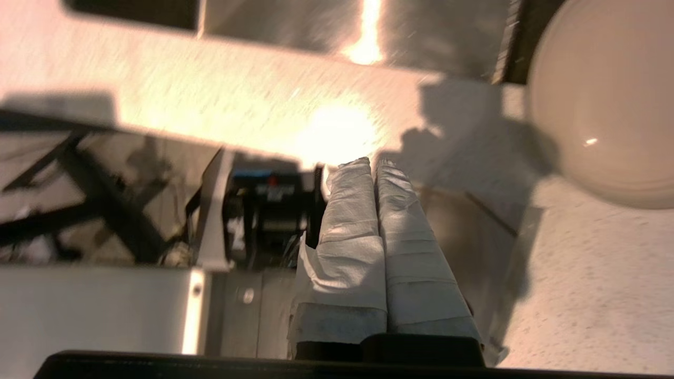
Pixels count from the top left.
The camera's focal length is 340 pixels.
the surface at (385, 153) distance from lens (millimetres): 315
